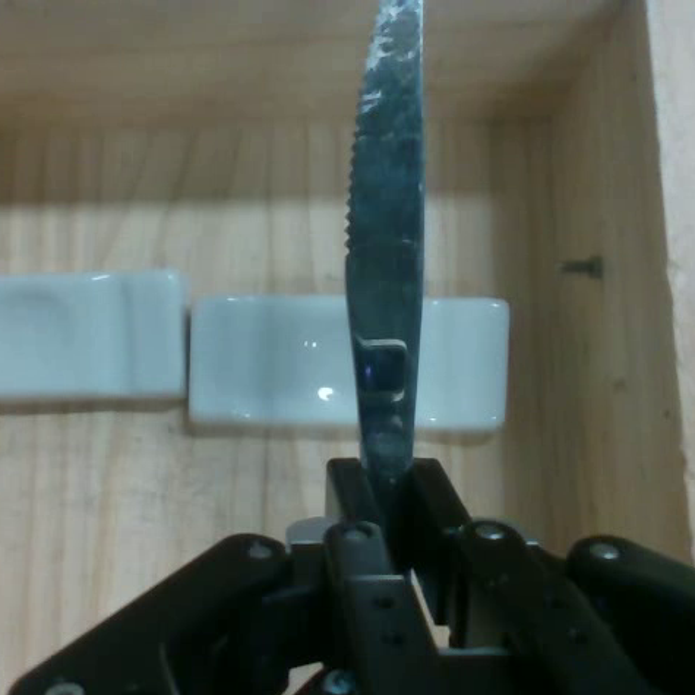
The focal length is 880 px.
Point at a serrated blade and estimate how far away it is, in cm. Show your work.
Position in the image: (388, 250)
Endpoints: (345, 267), (423, 268)
Apparent span = sqrt((423 - 345)^2 + (268 - 267)^2) = 78 px
Real span: about 1.5 cm
Depth = focal length * real span / apparent span = 880 * 1.5 / 78 = 16.9 cm
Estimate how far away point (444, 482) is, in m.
0.163
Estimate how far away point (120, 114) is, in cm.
33.0
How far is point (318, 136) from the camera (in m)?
0.337
